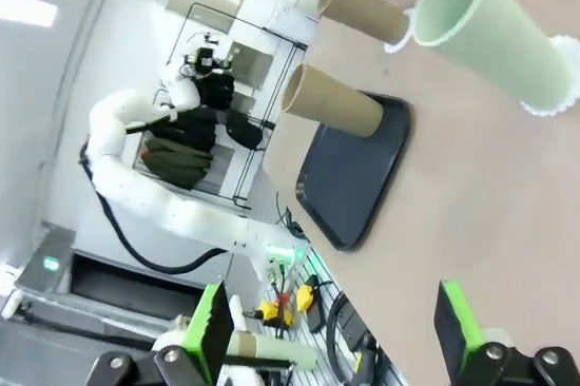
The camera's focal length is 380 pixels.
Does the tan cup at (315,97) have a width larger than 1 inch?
Yes
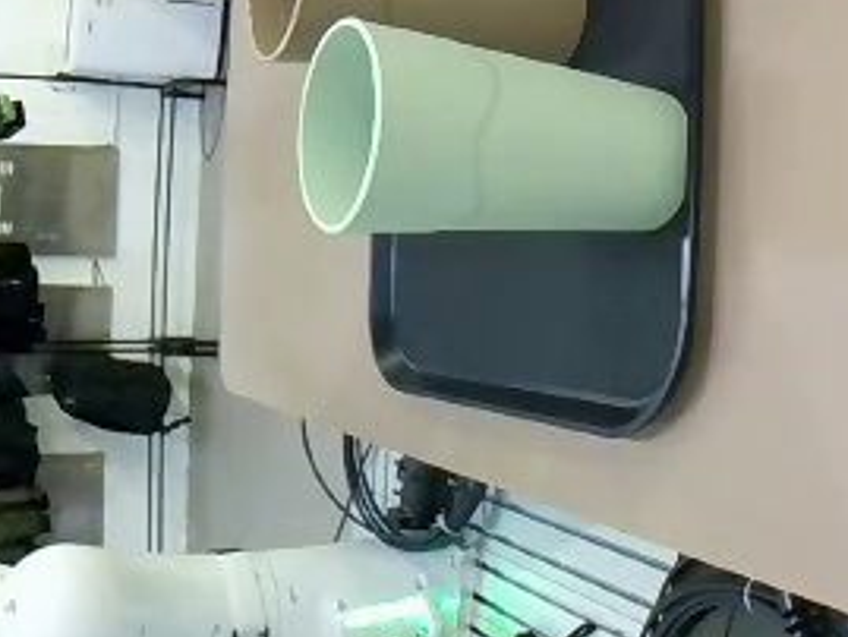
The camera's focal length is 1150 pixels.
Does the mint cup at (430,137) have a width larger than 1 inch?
Yes
